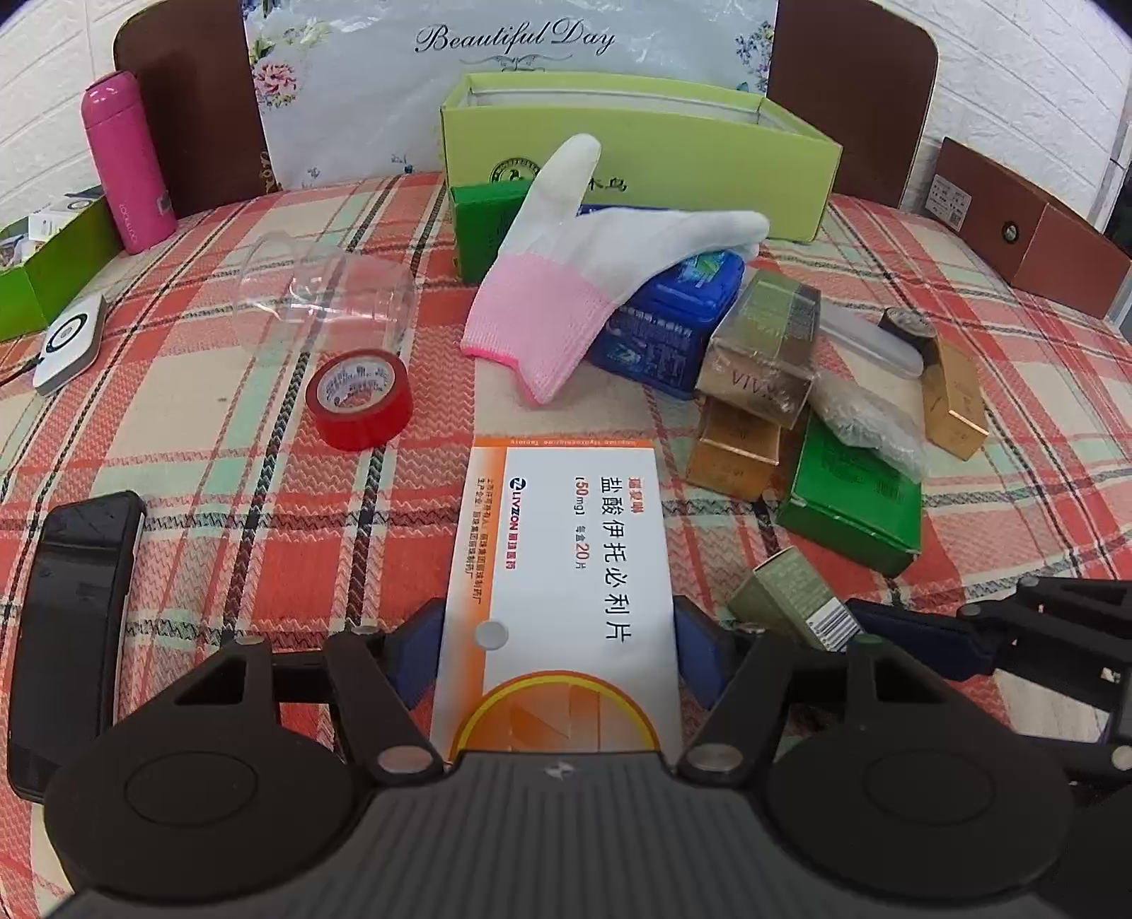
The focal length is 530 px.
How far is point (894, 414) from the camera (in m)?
0.184
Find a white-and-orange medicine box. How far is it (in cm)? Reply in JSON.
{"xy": [559, 640], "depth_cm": 13.5}
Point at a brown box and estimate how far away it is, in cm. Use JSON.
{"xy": [733, 457], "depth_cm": 18.8}
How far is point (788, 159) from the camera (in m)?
0.291
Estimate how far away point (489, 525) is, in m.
0.159
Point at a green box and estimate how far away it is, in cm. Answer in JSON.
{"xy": [681, 145], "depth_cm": 28.9}
